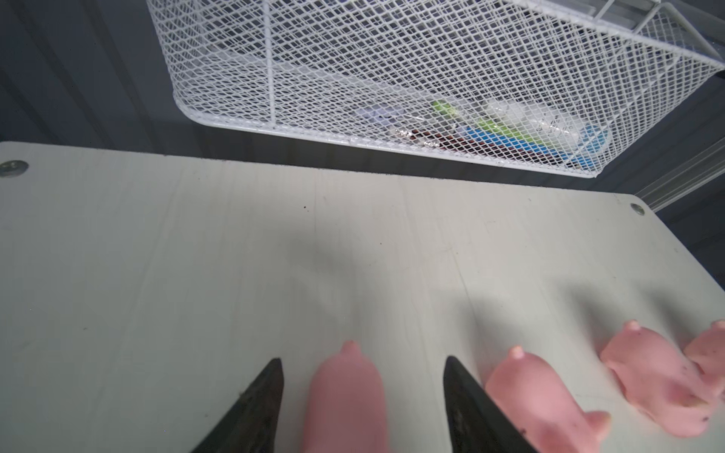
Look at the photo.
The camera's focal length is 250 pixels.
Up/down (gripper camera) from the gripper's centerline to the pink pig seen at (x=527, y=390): down
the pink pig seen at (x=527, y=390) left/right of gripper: right
